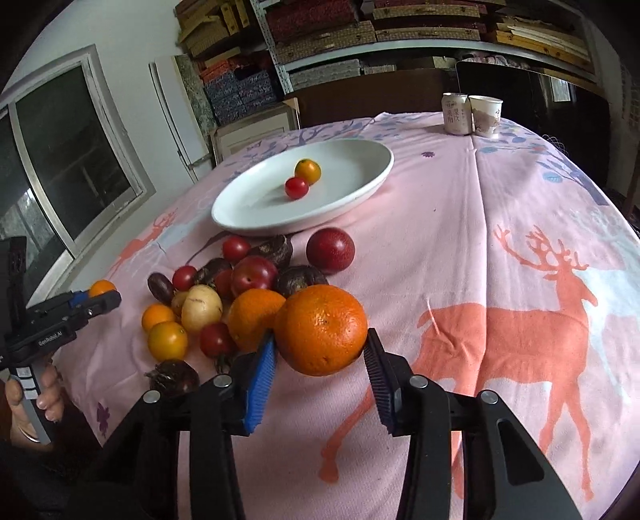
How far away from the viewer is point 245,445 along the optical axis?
11.2 centimetres

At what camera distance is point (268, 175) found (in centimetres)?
39.5

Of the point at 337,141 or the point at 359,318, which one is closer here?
the point at 359,318

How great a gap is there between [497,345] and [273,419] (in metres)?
0.142

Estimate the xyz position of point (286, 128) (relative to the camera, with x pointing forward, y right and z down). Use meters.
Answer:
(1.205, -0.201, -0.809)

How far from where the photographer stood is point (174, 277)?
23.3 centimetres

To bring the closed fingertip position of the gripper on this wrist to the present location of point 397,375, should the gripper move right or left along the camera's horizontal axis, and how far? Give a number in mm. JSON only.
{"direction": "right", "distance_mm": 25}

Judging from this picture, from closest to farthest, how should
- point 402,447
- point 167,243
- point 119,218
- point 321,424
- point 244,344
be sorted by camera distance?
point 402,447, point 321,424, point 244,344, point 167,243, point 119,218

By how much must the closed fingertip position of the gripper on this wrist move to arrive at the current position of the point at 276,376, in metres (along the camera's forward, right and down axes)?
(0.017, -0.030, 0.030)

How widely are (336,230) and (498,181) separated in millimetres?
233

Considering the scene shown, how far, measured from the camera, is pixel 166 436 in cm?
5.0

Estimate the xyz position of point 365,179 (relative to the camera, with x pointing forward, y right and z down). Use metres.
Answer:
(0.302, 0.056, -0.121)

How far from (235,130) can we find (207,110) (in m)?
0.366

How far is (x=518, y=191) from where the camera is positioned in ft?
0.693

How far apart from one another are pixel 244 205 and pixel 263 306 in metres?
0.253

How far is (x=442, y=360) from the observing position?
124 mm

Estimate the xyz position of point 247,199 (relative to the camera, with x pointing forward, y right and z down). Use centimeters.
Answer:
(36.0, -11.7, -11.4)

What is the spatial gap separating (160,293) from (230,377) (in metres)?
0.200

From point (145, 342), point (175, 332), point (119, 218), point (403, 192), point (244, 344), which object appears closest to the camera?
point (244, 344)

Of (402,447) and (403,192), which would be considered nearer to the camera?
(402,447)

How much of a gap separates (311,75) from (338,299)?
4.728 ft

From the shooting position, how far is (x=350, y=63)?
0.943m

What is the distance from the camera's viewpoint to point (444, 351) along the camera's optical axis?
0.128m

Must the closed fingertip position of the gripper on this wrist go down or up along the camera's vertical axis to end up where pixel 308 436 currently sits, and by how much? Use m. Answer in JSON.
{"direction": "down", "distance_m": 0.051}

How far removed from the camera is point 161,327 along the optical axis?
166 mm

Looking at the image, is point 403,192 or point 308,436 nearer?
point 308,436

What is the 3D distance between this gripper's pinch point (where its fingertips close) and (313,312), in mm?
30
